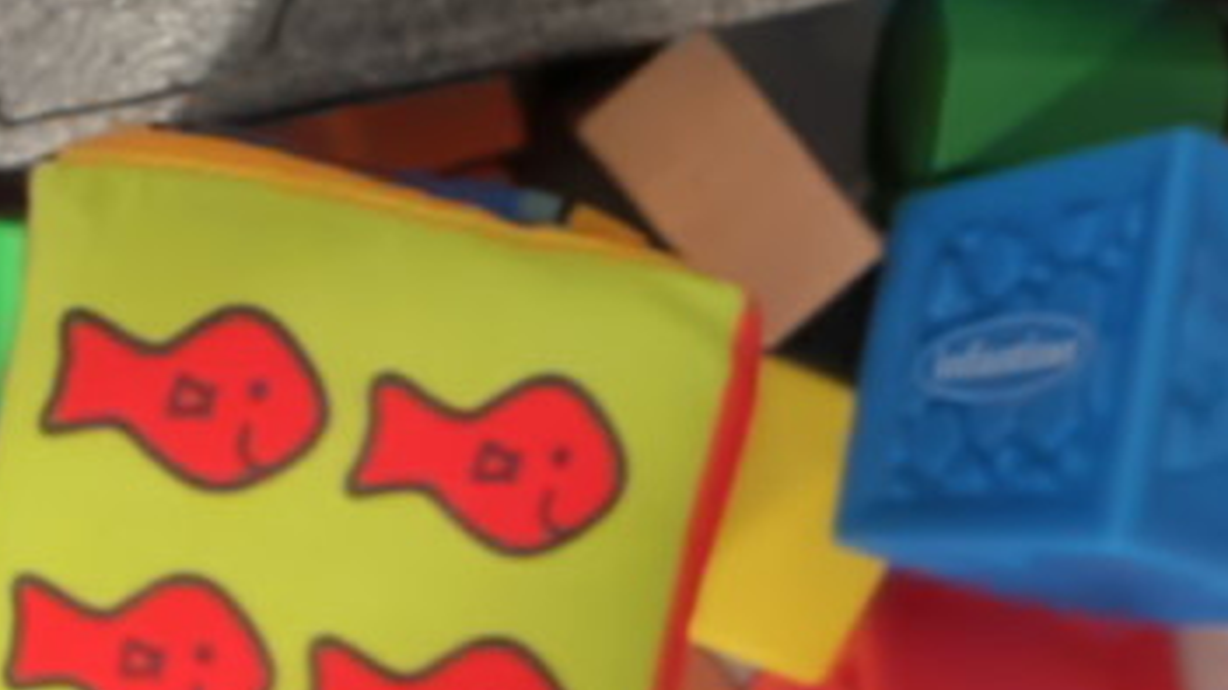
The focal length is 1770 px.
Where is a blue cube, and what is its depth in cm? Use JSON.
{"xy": [1163, 362], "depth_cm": 21.9}
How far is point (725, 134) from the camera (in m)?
0.252
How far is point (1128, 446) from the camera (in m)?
0.218
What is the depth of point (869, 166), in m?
0.294
